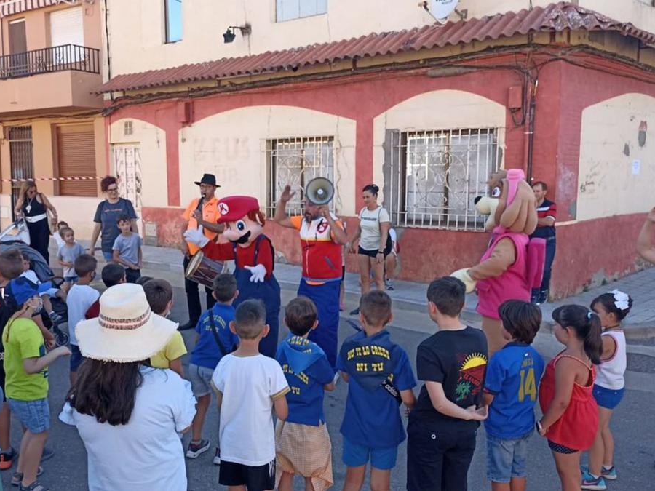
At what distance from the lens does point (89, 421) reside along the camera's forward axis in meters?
2.27

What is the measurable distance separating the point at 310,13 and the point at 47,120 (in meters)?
8.04

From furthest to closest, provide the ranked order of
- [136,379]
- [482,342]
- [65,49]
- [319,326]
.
[65,49] → [319,326] → [482,342] → [136,379]

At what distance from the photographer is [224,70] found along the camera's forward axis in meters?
11.4

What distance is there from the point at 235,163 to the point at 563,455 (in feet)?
31.7

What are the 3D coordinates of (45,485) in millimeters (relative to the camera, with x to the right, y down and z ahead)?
(-1748, 1488, 3761)

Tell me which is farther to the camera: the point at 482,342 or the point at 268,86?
the point at 268,86

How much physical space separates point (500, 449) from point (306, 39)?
29.6 feet

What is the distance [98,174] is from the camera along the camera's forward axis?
14.6m

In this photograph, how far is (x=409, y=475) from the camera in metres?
3.15

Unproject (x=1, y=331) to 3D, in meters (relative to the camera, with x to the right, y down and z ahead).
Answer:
(-2.05, 0.54, 3.81)

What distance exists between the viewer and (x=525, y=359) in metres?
3.19

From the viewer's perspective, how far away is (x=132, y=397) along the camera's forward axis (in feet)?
7.39

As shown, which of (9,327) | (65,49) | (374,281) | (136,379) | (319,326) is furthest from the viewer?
(65,49)

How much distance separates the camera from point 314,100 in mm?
10774

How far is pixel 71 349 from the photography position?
4851 millimetres

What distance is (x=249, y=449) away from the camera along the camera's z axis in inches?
118

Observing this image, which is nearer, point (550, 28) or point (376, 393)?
point (376, 393)

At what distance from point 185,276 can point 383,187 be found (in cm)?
471

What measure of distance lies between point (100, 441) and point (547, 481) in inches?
113

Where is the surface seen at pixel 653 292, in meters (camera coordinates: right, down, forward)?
(4.77, 0.68, 9.28)

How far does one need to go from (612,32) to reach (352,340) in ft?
24.9

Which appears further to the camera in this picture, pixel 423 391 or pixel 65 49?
pixel 65 49
